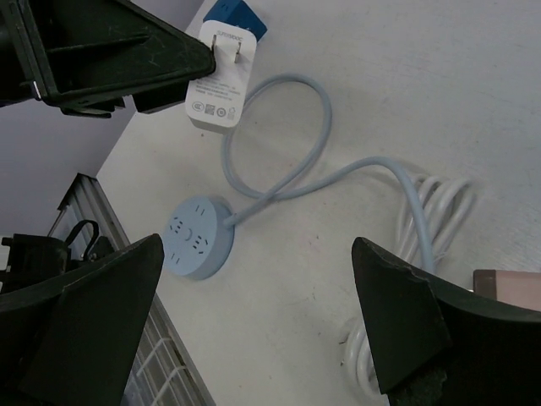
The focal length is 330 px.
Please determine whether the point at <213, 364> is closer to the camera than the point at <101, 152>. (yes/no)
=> Yes.
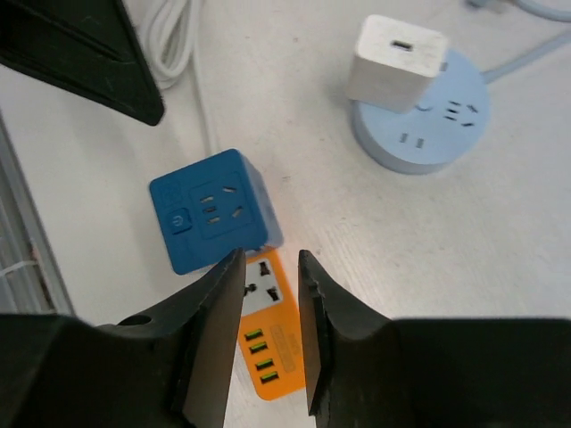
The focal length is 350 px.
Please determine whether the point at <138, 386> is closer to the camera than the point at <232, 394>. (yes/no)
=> Yes.
